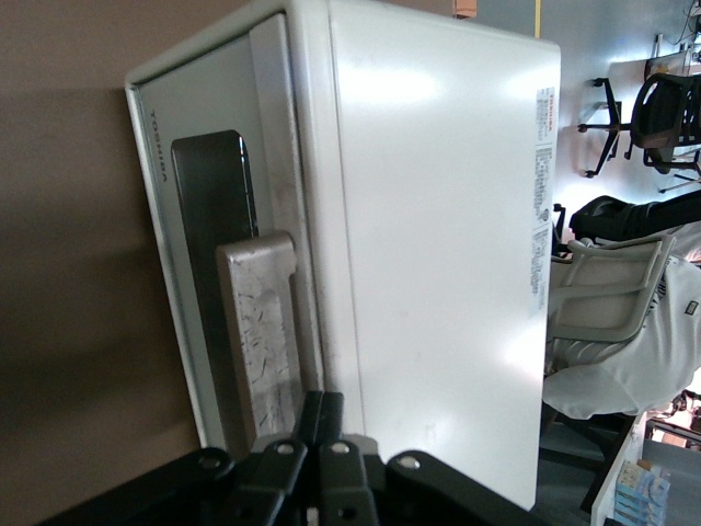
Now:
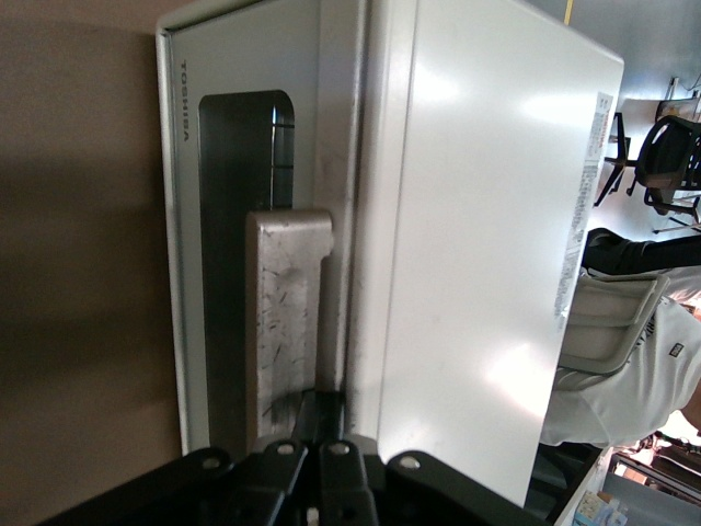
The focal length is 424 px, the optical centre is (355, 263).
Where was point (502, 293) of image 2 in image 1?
[469, 280]
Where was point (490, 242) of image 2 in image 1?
[447, 237]
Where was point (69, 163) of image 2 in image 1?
[64, 217]
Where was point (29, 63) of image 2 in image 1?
[16, 133]
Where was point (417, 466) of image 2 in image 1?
on the gripper
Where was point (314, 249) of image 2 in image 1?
[281, 269]
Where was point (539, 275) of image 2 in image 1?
[507, 258]
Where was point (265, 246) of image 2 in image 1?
[237, 274]
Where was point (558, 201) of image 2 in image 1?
[513, 187]
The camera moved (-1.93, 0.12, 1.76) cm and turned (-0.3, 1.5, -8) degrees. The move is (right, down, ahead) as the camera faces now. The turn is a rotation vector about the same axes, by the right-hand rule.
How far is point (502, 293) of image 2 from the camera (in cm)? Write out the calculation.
Same point in image 1: (469, 280)
Lens distortion: small
Without the rotation = (469, 280) rotated by (0.3, -1.5, 8) degrees = (454, 293)
Parallax in x = 454 - 502 = -48 px
Pixels from centre = 454 - 355 = 99 px
Depth = (focal length * move right - pixels from centre * move ahead) / parallax = (424 * (-1.93) - 99 * 1.76) / (-48) = (-818.32 - 174.24) / (-48) = -992.56 / (-48) = 20.7 cm
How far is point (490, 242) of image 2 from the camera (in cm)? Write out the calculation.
Same point in image 1: (447, 237)
Lens distortion: small
Without the rotation = (447, 237) rotated by (0.3, -1.5, 8) degrees = (438, 247)
Parallax in x = 438 - 490 = -52 px
Pixels from centre = 438 - 355 = 83 px
Depth = (focal length * move right - pixels from centre * move ahead) / parallax = (424 * (-1.93) - 83 * 1.76) / (-52) = (-818.32 - 146.08) / (-52) = -964.4 / (-52) = 18.5 cm
